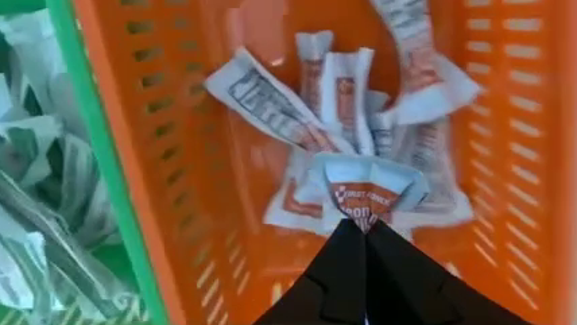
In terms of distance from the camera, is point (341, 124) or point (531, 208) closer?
point (531, 208)

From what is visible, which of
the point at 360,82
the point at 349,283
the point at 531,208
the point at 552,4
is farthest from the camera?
the point at 360,82

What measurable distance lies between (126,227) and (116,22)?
5.1 centimetres

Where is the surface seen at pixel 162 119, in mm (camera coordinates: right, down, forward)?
(-34, -12, 122)

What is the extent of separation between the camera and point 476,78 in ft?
0.448

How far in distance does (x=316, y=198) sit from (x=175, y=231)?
55mm

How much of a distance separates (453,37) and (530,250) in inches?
2.83

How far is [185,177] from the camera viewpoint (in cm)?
13.2

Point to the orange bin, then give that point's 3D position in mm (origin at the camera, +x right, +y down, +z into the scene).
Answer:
[518,113], at (63, -13, 116)

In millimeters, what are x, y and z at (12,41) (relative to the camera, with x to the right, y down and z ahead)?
(-85, -37, 139)

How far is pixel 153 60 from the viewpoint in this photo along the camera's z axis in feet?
0.393

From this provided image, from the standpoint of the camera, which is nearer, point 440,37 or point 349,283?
point 349,283

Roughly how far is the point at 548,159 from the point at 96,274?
0.141 metres

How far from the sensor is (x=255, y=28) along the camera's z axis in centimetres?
14.8

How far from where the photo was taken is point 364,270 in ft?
0.259

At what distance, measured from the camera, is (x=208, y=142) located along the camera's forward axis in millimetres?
148

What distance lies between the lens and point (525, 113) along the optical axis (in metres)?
0.112

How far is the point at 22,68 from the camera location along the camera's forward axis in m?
0.141
